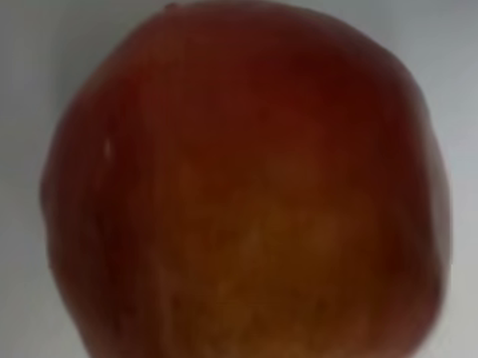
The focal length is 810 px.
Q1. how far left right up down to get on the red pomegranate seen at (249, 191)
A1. Right by 0.004 m, up by 0.019 m.

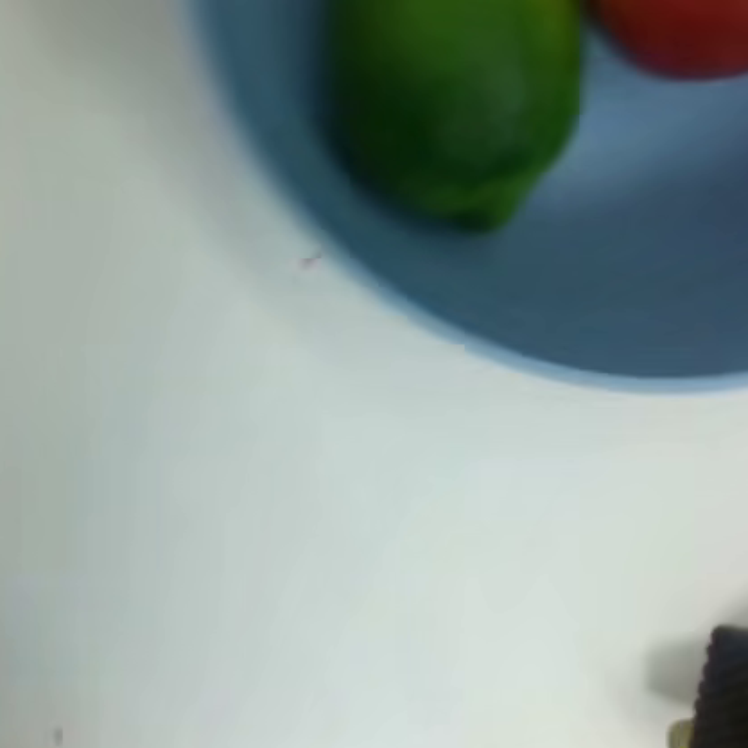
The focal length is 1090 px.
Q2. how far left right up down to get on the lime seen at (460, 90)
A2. Right by 0.055 m, up by 0.048 m.

